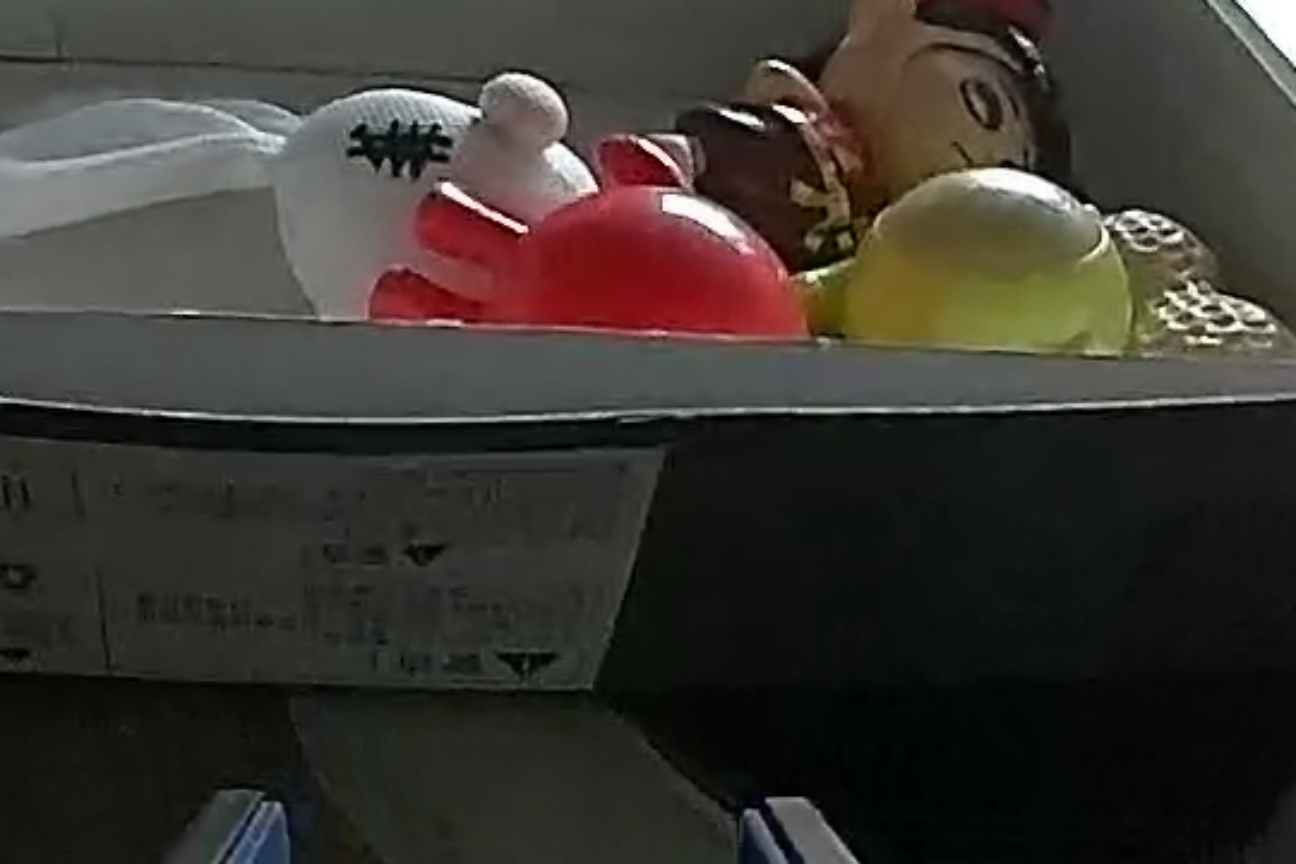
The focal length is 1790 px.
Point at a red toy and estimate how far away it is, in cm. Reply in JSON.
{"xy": [630, 270], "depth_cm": 25.3}
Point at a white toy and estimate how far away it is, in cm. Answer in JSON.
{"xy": [366, 186], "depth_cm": 29.7}
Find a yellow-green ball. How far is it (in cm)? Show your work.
Location: (990, 270)
Opposite edges: (855, 254), (1128, 267)
Span in the image = √((1128 - 855)² + (267 - 254)²) = 273 px
Physical span ≈ 4.6 cm
Distance from the camera = focal length × physical span / span in the image = 1790 × 4.6 / 273 = 30.2 cm
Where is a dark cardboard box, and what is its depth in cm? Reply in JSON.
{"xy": [558, 546], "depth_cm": 24.3}
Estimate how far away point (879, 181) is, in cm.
33.7
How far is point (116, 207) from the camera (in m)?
0.312
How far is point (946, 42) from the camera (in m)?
0.341
